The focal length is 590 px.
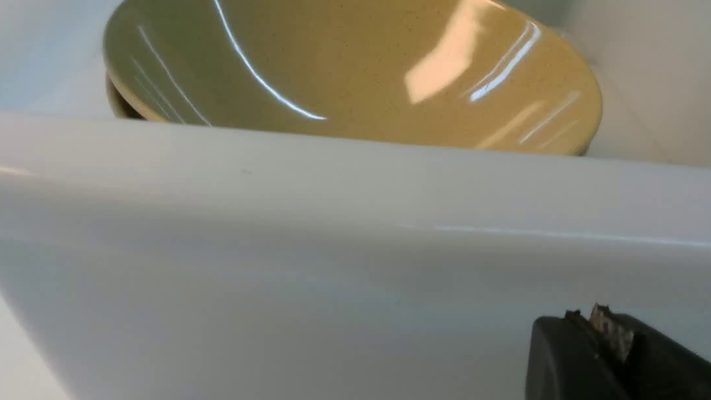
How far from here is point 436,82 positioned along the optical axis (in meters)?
0.34

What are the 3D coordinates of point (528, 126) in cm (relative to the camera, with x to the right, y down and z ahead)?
(8.4, -3.6, 28.9)

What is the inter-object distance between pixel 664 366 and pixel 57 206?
109mm

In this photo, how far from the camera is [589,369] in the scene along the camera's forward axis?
0.10 m

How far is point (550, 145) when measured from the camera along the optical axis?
10.28 inches

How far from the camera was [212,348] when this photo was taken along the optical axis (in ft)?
0.53

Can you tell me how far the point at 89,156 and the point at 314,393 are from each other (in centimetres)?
10.0

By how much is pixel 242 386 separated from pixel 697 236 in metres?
0.13

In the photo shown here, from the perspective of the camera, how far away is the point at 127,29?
26.9 centimetres

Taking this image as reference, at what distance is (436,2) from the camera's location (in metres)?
0.34

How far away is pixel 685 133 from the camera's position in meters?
0.38

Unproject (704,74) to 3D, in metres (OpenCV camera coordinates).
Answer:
(0.220, -0.079, 0.373)

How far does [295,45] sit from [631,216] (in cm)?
25.6

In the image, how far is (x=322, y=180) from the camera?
0.11 metres

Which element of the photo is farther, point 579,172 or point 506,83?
point 506,83

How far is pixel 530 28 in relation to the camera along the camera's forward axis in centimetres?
31.7

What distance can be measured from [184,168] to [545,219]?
0.07 metres

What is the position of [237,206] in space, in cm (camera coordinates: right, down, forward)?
(-2.2, 0.1, 10.9)

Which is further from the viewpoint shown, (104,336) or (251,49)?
(251,49)

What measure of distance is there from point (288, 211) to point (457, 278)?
3.6cm

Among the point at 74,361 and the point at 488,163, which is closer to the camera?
the point at 488,163

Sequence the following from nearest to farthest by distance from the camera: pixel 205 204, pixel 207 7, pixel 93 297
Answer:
pixel 205 204 → pixel 93 297 → pixel 207 7

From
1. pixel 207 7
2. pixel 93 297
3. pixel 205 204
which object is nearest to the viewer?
pixel 205 204
